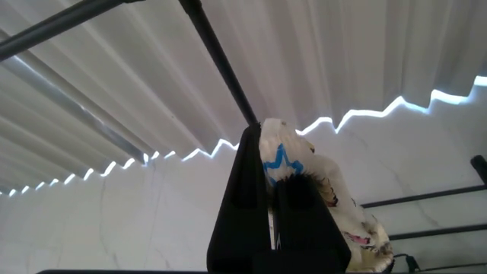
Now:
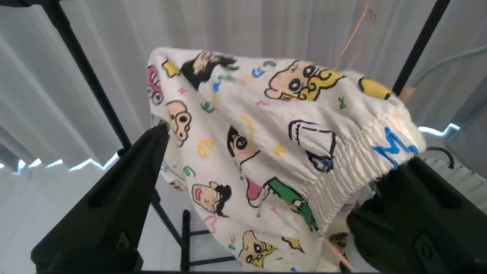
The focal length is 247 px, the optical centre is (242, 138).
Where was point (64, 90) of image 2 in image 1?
[169, 85]
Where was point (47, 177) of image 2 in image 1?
[166, 167]
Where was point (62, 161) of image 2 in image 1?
[174, 152]
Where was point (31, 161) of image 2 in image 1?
[152, 154]
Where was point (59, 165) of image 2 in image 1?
[173, 155]
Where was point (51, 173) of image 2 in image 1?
[169, 163]
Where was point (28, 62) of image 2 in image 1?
[138, 66]
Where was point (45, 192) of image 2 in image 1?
[168, 181]
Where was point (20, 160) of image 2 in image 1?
[144, 154]
